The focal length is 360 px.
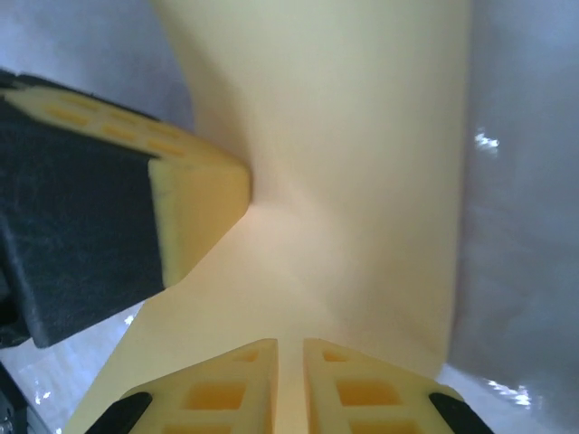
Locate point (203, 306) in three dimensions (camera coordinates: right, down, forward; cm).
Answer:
(-3.5, 3.5, 14.3)

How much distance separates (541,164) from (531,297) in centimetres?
2.9

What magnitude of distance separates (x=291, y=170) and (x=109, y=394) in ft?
0.64

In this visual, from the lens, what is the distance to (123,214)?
7.2 centimetres

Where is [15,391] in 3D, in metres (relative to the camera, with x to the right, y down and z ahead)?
(-0.246, 0.153, 0.316)

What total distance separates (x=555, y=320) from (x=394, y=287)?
0.04 metres

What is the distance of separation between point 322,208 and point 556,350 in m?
0.06

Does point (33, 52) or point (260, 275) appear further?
point (33, 52)

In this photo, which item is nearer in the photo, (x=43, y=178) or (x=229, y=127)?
(x=43, y=178)

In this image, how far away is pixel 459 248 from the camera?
8.5 centimetres

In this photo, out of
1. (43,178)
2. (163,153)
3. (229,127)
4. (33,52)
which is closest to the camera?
(43,178)

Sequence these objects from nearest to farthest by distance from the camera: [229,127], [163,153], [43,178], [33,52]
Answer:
[43,178], [163,153], [229,127], [33,52]

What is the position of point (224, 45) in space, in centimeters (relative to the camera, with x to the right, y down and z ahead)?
(-2.0, -5.4, 10.8)

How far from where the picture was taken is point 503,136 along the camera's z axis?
2.93 inches

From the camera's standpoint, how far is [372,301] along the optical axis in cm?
10.1

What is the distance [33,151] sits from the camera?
0.06 m

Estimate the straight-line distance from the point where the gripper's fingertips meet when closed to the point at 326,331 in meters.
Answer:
0.02

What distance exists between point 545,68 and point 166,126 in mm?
99

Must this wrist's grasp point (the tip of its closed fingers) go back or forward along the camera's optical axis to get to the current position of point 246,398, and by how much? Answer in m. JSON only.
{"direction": "back", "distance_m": 0.031}

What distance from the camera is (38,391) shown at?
0.29m

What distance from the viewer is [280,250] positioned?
114 millimetres

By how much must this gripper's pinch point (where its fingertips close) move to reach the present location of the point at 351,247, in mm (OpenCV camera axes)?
(17, -28, 7)

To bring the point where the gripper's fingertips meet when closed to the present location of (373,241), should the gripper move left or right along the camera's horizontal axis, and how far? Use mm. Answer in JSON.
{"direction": "right", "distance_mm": 22}

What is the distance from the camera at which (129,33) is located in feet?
0.43

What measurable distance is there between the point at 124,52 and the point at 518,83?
0.432 ft

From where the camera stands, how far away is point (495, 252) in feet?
0.26

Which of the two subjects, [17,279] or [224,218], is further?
[224,218]
